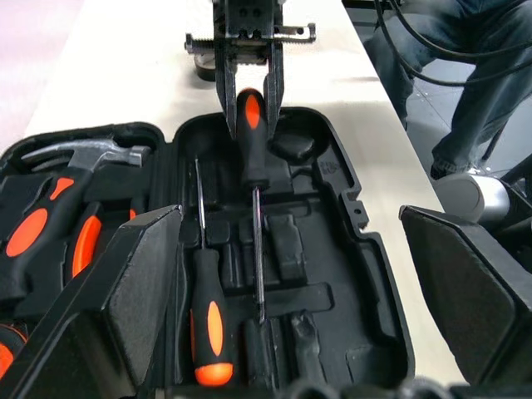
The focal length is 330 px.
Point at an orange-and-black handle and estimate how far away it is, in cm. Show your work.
Location: (252, 126)
Edges: (237, 138), (267, 138)
Span in pixels = 267 - 237 = 30 px
Real span ≈ 2.3 cm
Distance from the camera = focal length × real span / span in pixels = 330 × 2.3 / 30 = 25.3 cm
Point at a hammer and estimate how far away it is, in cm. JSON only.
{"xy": [48, 219], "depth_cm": 22.5}
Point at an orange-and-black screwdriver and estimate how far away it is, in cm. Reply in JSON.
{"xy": [211, 357], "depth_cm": 18.6}
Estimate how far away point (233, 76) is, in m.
0.248
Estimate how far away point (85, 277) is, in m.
0.064
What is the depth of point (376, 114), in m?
0.356
